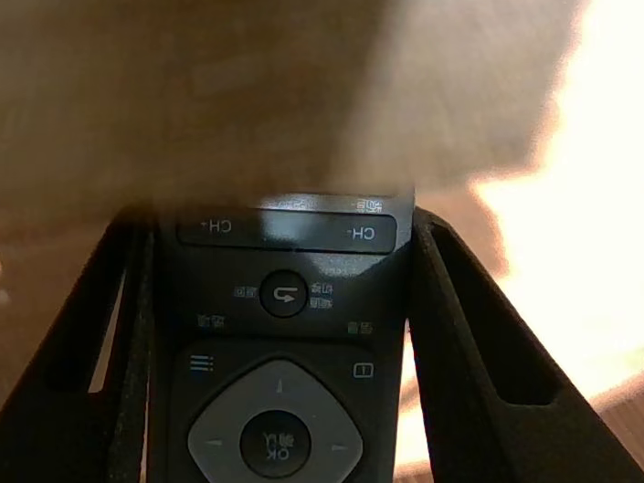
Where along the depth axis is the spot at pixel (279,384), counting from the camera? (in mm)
97 mm
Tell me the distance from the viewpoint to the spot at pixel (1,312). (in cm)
15.8 cm
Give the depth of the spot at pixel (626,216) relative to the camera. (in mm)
179 mm
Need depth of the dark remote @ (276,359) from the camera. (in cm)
9.9 cm
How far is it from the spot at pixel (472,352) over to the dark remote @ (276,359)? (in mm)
34 mm
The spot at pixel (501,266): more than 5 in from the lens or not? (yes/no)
yes
